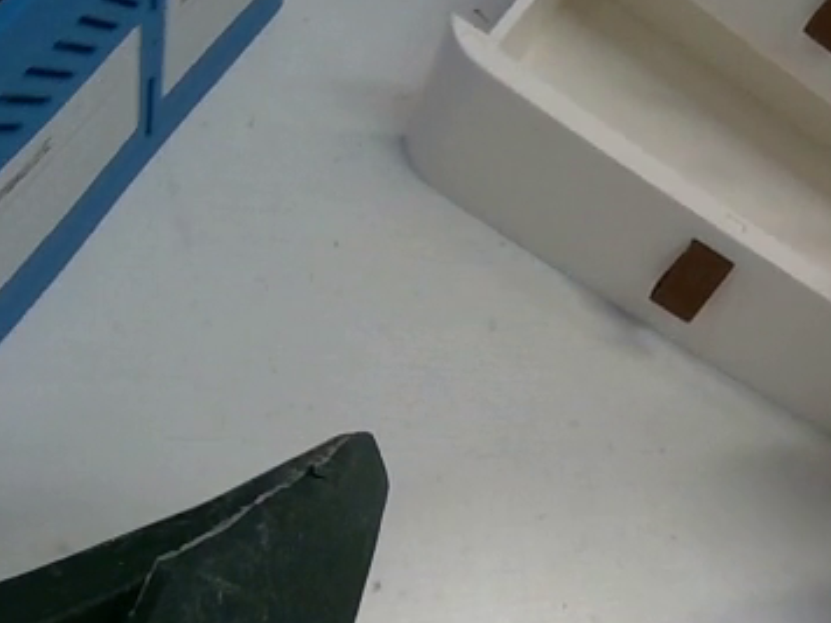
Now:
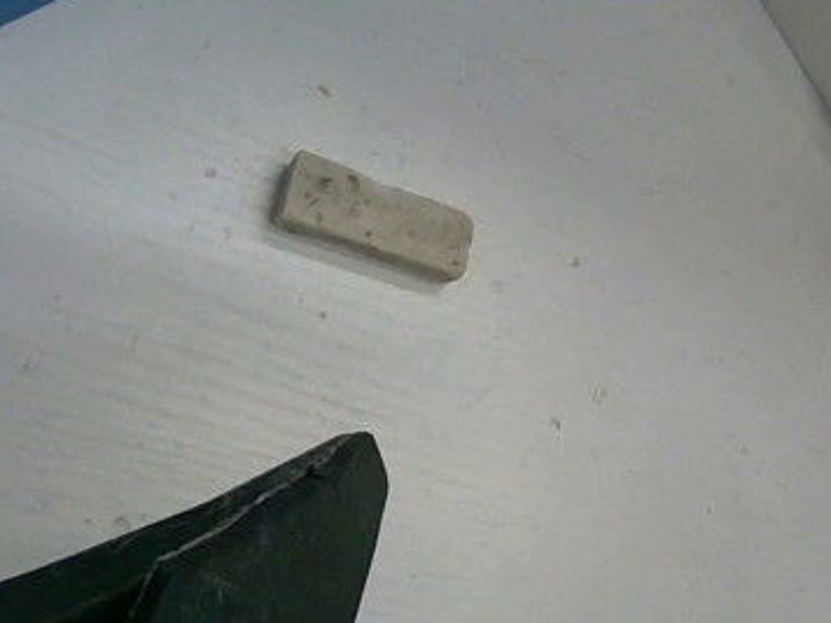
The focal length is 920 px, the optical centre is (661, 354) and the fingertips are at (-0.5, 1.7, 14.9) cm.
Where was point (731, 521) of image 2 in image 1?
out of view
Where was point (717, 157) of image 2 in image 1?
[500, 407]
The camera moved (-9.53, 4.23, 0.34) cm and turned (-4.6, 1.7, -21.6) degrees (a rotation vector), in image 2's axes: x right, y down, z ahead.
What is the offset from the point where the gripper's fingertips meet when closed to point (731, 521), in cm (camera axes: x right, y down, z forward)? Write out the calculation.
Match in image 1: out of view, so can't triangulate
Depth by eye: about 33.2 cm
Right of the camera = (x - centre x) * depth / focal length = (731 - 661) * 33.2 / 920 = 2.5 cm
Down from the camera = (y - centre y) * depth / focal length = (521 - 354) * 33.2 / 920 = 6.0 cm
From the fingertips = (right, down, depth) - fingertips = (2.5, 6.0, 33.2) - (-0.5, 1.7, 14.9) = (3.0, 4.3, 18.3) cm
Between the fingers? no
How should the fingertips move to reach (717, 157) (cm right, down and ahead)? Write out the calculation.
Match in image 1: (500, 407)
Lens distortion: small
With the camera's turn undone = (500, 407) rotated by (4.6, -1.7, 21.6) degrees = (478, 266)
Parallax in x = 478 - 717 = -239 px
Pixels from centre = 478 - 661 = -183 px
Depth = (focal length * move right - pixels from centre * move ahead) / parallax = (920 * (-9.53) - (-183) * 0.34) / (-239) = (-8767.6 - (-62.22)) / (-239) = -8705.38 / (-239) = 36.4 cm
Right of the camera = (x - centre x) * depth / focal length = (717 - 661) * 36.4 / 920 = 2.2 cm
Down from the camera = (y - centre y) * depth / focal length = (157 - 354) * 36.4 / 920 = -7.8 cm
From the fingertips = (right, down, depth) - fingertips = (2.2, -7.8, 36.4) - (-0.5, 1.7, 14.9) = (2.7, -9.5, 21.5) cm
Between the fingers? no
